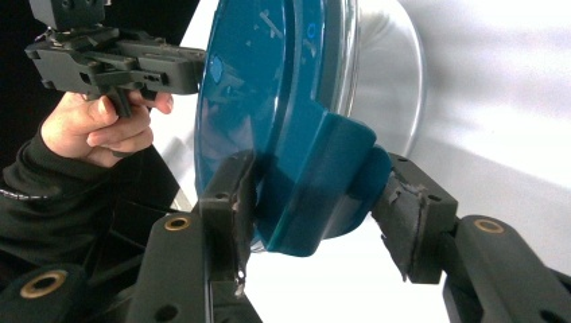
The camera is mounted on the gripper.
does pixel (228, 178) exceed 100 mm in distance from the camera No.
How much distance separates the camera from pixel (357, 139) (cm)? 7.6 cm.
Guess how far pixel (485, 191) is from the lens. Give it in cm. 12.0 cm.
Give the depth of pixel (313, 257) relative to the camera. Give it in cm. 17.5 cm.
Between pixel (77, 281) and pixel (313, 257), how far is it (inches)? 5.5 in.
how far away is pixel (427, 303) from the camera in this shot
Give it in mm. 124 mm.
